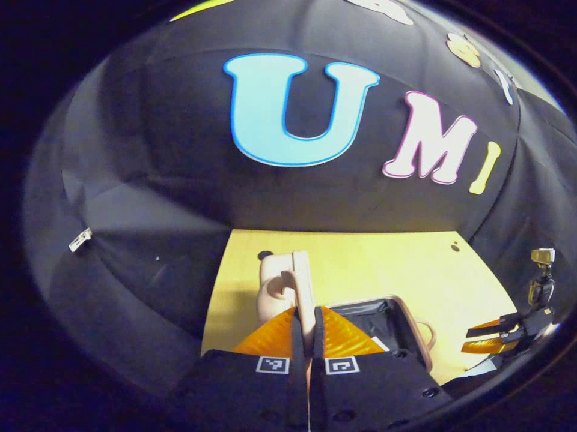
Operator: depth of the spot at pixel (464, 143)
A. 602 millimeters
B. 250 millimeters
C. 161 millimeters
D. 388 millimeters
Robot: D
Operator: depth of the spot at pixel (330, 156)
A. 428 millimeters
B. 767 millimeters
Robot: A
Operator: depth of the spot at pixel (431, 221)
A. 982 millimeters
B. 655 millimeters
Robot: B
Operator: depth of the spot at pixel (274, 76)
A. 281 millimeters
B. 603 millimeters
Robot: A
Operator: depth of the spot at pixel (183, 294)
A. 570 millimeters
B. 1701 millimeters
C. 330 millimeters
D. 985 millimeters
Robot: A
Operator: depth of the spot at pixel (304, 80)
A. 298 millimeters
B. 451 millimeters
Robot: A
